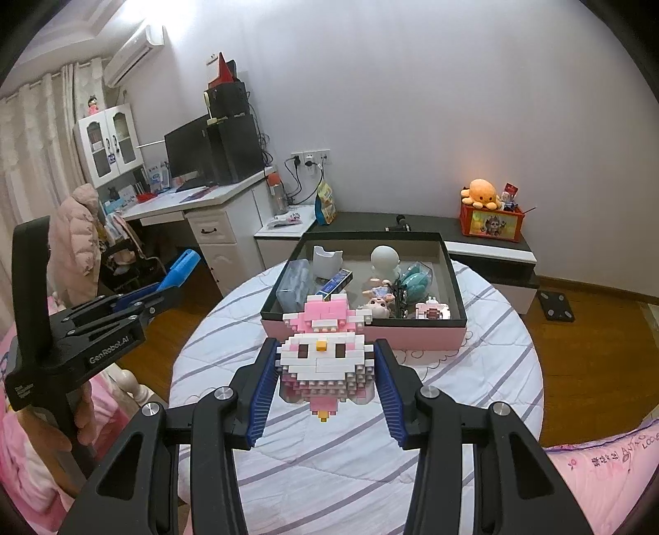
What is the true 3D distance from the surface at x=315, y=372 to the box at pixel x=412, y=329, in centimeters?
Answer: 22.8 centimeters
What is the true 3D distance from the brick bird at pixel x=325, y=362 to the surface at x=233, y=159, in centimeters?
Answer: 133.7 centimeters
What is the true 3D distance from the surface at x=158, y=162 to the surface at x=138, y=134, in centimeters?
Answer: 41.3 centimeters
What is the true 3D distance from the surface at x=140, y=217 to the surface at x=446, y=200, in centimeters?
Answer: 190.8 centimeters
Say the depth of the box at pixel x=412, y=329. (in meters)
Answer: 0.295 meters
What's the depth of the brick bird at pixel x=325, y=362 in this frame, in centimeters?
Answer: 9.9 centimeters
